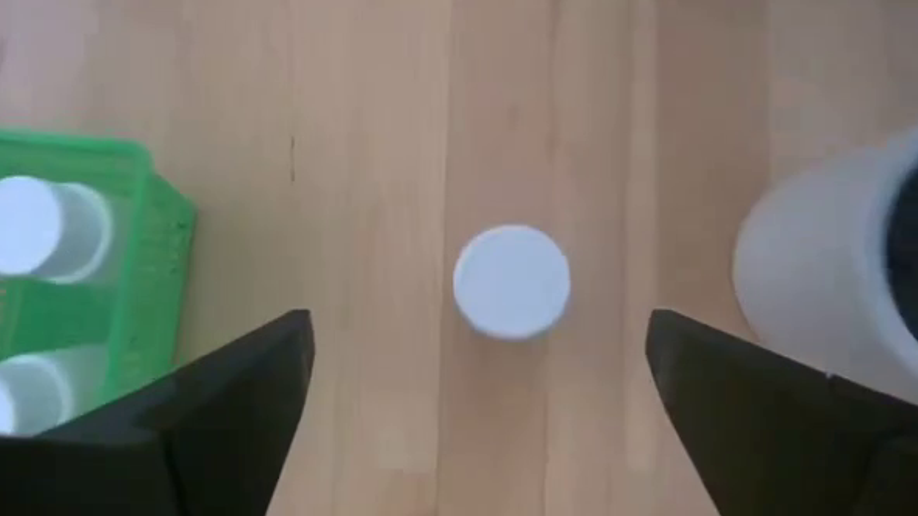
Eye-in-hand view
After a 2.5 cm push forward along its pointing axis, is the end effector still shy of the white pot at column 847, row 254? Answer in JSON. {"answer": true}
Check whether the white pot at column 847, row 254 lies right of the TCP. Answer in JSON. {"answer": true}
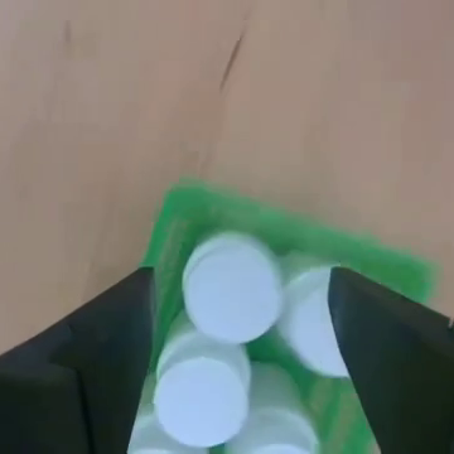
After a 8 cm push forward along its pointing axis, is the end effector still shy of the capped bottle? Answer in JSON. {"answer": false}
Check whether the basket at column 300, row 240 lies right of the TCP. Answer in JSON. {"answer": true}
